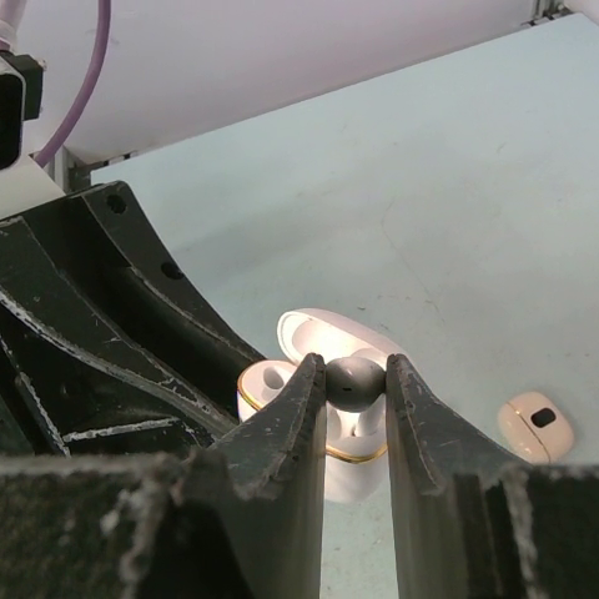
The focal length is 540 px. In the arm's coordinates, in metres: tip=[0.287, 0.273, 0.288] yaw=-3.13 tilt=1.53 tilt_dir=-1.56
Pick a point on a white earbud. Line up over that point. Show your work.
White earbud: at (356, 381)
Spot straight below the gripper: (356, 364)
Offset right in the image ≈ 0.000 m
Offset up in the image ≈ -0.007 m
Image right, in the arm's axes = (cos(yaw), sin(yaw)) = (cos(-3.13), sin(-3.13)) = (-1.000, -0.012)
Image up, in the arm's axes = (-sin(yaw), cos(yaw)) = (0.012, -1.000)
Move = offset right · image right + offset up · image up = 0.000 · (-1.000, -0.012) + (-0.007) · (0.012, -1.000) = (0.000, 0.007) m
New position = tip + move = (0.287, 0.273) + (0.000, 0.007) = (0.287, 0.280) m
Distance to move = √(0.000² + 0.007²) = 0.007 m
Lined up before moving (within 0.02 m)? 0.007 < 0.02, so yes
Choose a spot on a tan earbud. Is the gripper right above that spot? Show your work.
Tan earbud: at (537, 426)
Spot straight below the gripper: (356, 364)
Offset right in the image ≈ 0.101 m
Offset up in the image ≈ 0.088 m (as if seen from straight overhead; perspective puts the point's pixel below the landing spot)
Image right, in the arm's axes = (cos(yaw), sin(yaw)) = (cos(-3.13), sin(-3.13)) = (-1.000, -0.012)
Image up, in the arm's axes = (-sin(yaw), cos(yaw)) = (0.012, -1.000)
Move = offset right · image right + offset up · image up = 0.101 · (-1.000, -0.012) + 0.088 · (0.012, -1.000) = (-0.100, -0.089) m
New position = tip + move = (0.287, 0.273) + (-0.100, -0.089) = (0.187, 0.184) m
Distance to move = √((-0.100)² + (-0.089)²) = 0.134 m
Lined up (within 0.02 m)? 0.134 ≥ 0.02, so no
